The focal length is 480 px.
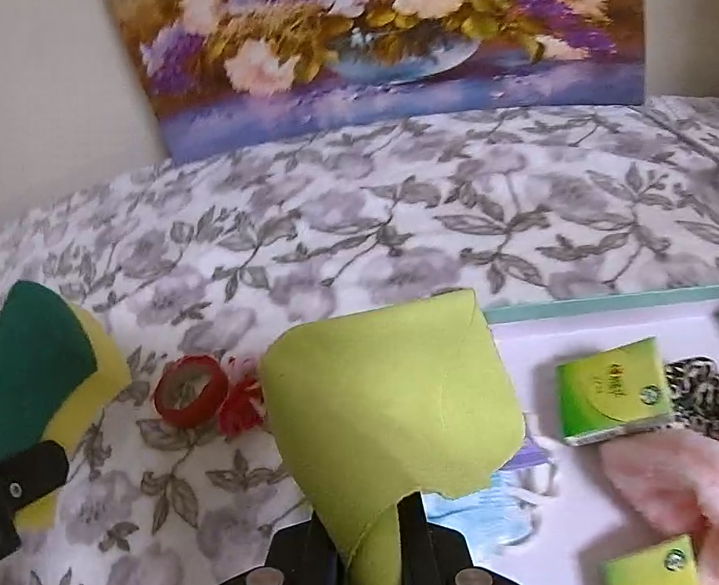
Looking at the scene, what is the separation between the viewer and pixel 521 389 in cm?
28.7

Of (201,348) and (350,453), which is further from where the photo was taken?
(201,348)

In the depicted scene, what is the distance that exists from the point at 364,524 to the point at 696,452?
0.179 meters

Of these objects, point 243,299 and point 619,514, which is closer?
point 619,514

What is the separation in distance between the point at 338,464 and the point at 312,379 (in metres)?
0.022

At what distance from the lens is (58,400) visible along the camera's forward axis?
0.152 meters

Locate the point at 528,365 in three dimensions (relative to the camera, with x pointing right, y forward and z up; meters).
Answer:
(0.110, 0.297, -0.045)

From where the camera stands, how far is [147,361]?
377mm

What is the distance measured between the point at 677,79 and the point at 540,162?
1.024ft

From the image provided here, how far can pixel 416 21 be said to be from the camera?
464 millimetres

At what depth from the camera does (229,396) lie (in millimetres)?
310

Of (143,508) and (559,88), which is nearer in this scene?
(143,508)

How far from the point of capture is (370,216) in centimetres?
42.4

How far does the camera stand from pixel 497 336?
31.2 cm

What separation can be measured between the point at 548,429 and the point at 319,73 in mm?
445

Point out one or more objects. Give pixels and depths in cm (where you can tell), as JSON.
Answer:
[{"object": "lime-green cloth", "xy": [392, 419], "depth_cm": 10.5}, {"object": "light blue cloth", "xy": [478, 514], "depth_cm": 21.1}, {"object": "leopard-print scrunchie", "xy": [717, 396], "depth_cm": 21.7}, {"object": "red tape ring", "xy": [189, 392]}]

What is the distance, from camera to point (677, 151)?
16.30 inches

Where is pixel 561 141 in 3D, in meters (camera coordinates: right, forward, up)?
(0.207, 0.455, 0.162)
